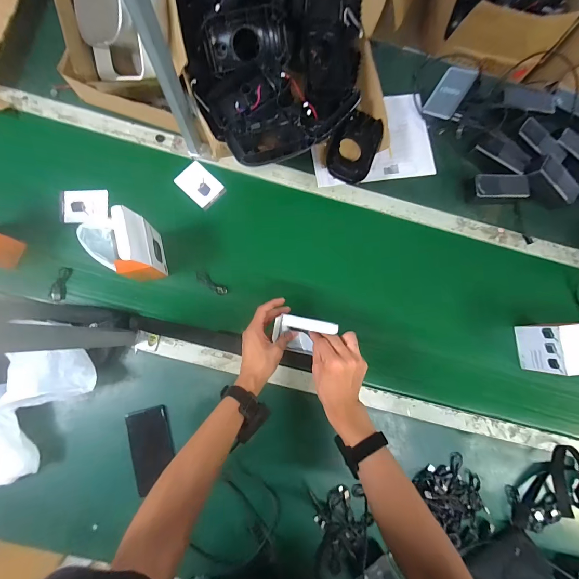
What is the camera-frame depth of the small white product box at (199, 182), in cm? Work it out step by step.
Edges: (184, 169), (216, 200)
Actual size parallel to the image plane: about 10.2 cm
Size in the image = sqrt((216 - 184)^2 + (200 - 169)^2) = 45 px
Focal length: about 310 px
Depth = focal length * actual size / size in the image = 310 * 10.2 / 45 = 70.3 cm
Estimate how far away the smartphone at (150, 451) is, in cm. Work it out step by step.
Edges: (130, 413), (146, 495)
Actual size parallel to the image plane: about 16.6 cm
Size in the image = sqrt((146 - 130)^2 + (495 - 413)^2) = 84 px
Depth = focal length * actual size / size in the image = 310 * 16.6 / 84 = 61.3 cm
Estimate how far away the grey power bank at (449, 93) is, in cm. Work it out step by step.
Edges: (466, 68), (433, 117)
Actual size parallel to the image plane: about 13.9 cm
Size in the image = sqrt((466 - 433)^2 + (117 - 68)^2) = 59 px
Depth = focal length * actual size / size in the image = 310 * 13.9 / 59 = 73.0 cm
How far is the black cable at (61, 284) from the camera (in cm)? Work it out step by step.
Edges: (65, 266), (55, 302)
Actual size parallel to the image plane: about 7.7 cm
Size in the image = sqrt((65 - 55)^2 + (302 - 266)^2) = 37 px
Depth = focal length * actual size / size in the image = 310 * 7.7 / 37 = 64.5 cm
